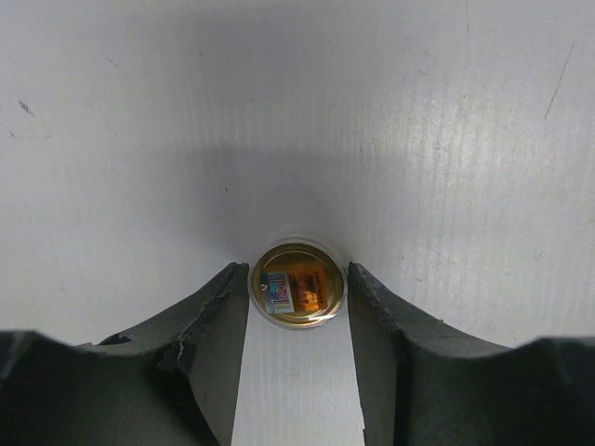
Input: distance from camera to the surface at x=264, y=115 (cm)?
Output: Roughly 13.9 centimeters from the viewpoint.
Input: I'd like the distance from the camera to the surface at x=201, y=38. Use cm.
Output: Roughly 13.4 centimeters from the viewpoint.
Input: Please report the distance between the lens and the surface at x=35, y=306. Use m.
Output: That's 0.177 meters.
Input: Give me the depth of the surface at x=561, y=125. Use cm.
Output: Roughly 12.8 centimeters from the viewpoint.
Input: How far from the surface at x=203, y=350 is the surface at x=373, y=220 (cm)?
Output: They're about 9.0 centimeters apart.
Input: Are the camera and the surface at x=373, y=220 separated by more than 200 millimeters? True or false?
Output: false
